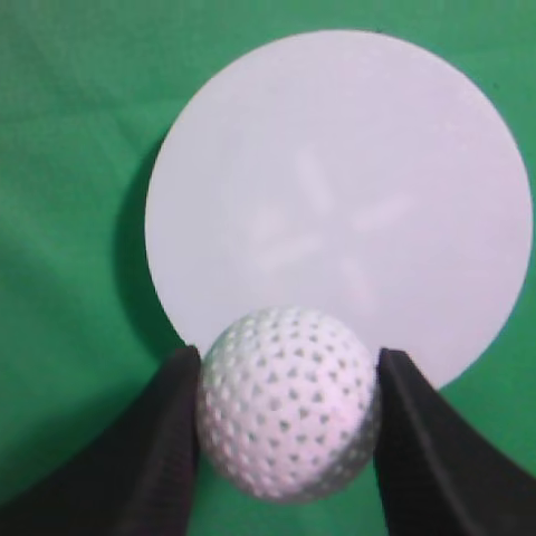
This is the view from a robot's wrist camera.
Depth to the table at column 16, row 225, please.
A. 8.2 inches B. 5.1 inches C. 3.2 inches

A.

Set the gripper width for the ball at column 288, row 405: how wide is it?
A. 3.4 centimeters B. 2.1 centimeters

A.

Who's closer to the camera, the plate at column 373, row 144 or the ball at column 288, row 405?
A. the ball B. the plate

A.

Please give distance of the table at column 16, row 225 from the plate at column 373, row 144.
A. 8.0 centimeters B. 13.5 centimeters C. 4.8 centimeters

B.

